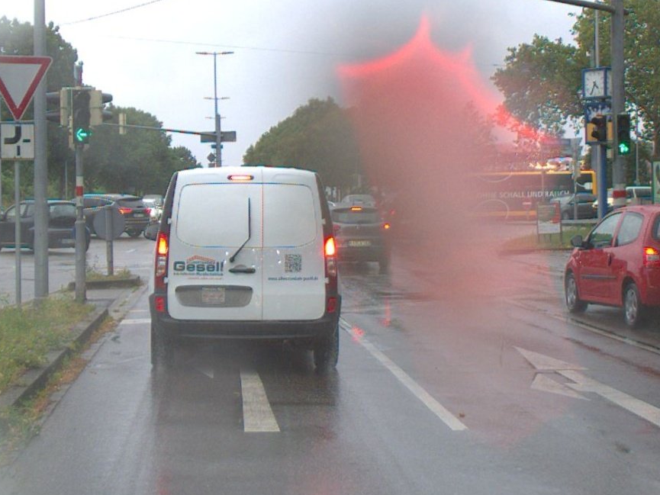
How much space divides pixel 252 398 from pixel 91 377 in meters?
1.74

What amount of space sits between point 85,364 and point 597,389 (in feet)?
14.9

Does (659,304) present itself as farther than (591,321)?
No

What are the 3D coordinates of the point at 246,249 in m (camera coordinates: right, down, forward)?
(-0.71, 0.01, 10.56)

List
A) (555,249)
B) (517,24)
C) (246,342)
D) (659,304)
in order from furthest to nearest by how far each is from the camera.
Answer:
(555,249) > (517,24) > (659,304) > (246,342)

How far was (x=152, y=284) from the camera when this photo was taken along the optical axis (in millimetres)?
10655

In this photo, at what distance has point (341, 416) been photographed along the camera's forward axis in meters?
10.7

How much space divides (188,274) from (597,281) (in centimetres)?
794

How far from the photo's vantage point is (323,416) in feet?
35.0

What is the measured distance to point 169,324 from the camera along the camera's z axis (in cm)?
1053

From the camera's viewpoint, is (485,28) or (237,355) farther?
(485,28)

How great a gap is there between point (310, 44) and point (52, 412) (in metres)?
3.82

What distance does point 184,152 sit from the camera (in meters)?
10.5

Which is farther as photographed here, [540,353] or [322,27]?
[540,353]

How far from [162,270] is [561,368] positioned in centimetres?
374

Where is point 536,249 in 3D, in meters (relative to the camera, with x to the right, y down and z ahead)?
(5.61, 0.04, 34.24)

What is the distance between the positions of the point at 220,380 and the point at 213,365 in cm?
19

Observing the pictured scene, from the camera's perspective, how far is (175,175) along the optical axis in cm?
1062

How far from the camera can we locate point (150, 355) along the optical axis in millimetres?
10471

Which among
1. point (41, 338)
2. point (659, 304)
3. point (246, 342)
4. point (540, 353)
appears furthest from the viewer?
point (659, 304)

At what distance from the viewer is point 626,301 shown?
15.7m

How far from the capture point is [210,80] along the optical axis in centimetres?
1047

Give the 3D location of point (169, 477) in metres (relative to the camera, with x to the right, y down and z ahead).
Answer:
(-1.36, 1.85, 10.43)
